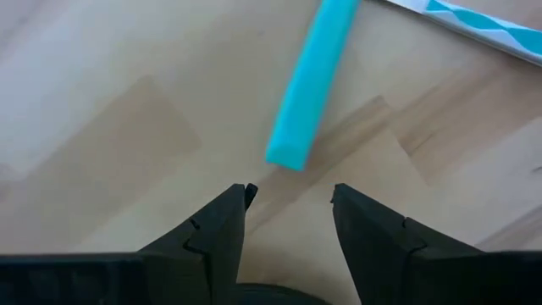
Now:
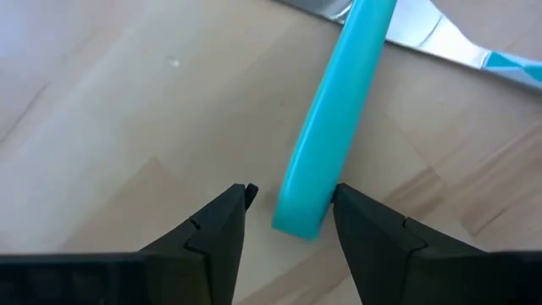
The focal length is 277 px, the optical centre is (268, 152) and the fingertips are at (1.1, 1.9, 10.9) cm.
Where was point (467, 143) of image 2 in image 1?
[409, 76]
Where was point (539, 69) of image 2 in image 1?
[471, 15]
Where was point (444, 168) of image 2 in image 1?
[390, 97]
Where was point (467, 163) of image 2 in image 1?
[408, 93]
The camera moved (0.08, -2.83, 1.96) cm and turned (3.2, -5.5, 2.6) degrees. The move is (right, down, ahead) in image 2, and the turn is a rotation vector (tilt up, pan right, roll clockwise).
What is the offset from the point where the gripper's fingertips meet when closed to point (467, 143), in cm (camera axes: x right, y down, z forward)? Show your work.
Match in image 1: (409, 76)
Lens distortion: small
Without the rotation = (409, 76) rotated by (-3.2, 5.5, -2.6) degrees = (438, 82)
Parallax in y = 82 - 143 = -61 px
Pixels from centre = 82 - 152 = -70 px
Depth = (focal length * move down - pixels from centre * move ahead) / parallax = (277 * (-2.83) - (-70) * 1.96) / (-61) = (-783.91 - (-137.2)) / (-61) = -646.71 / (-61) = 10.6 cm
Right of the camera = (x - centre x) * depth / focal length = (467 - 268) * 10.6 / 277 = 7.6 cm
Down from the camera = (y - centre y) * depth / focal length = (143 - 152) * 10.6 / 277 = -0.3 cm
Offset = (right, down, depth) - fingertips = (7.6, -0.3, 10.6) - (1.1, 1.9, 10.9) = (6.5, -2.2, -0.3) cm
Between the fingers? no
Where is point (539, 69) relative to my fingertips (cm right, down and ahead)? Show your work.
Match in image 1: (471, 15)
Lens distortion: small
Without the rotation = (471, 15) rotated by (-3.2, 5.5, -2.6) degrees = (502, 14)
Parallax in y = 14 - 69 = -55 px
Pixels from centre = 14 - 152 = -138 px
Depth = (focal length * move down - pixels from centre * move ahead) / parallax = (277 * (-2.83) - (-138) * 1.96) / (-55) = (-783.91 - (-270.48)) / (-55) = -513.43 / (-55) = 9.3 cm
Right of the camera = (x - centre x) * depth / focal length = (539 - 268) * 9.3 / 277 = 9.1 cm
Down from the camera = (y - centre y) * depth / focal length = (69 - 152) * 9.3 / 277 = -2.8 cm
Offset = (right, down, depth) - fingertips = (9.1, -2.8, 9.3) - (1.1, 1.9, 10.9) = (8.0, -4.7, -1.6) cm
Between the fingers? no
